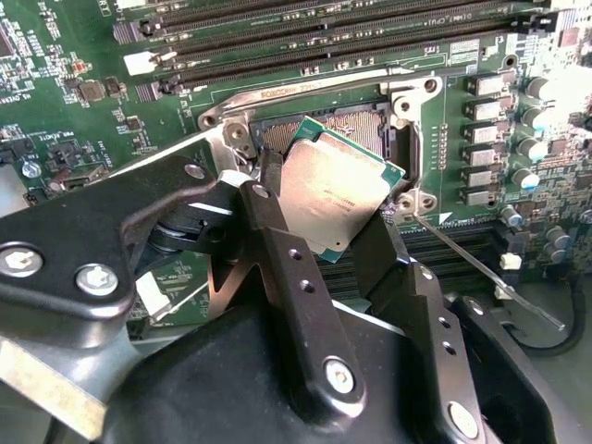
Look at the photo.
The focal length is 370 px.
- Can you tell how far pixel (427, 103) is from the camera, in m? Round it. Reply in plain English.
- Along the camera's viewing axis, pixel (427, 103) is 0.15 m out.
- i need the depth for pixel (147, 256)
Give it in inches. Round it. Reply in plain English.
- Pixel (147, 256) is at a depth of 4 in.
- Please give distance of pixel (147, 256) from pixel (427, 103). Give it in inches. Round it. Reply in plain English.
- As the crow flies, pixel (147, 256) to pixel (427, 103) is 5 in.
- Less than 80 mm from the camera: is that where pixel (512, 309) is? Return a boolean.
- false
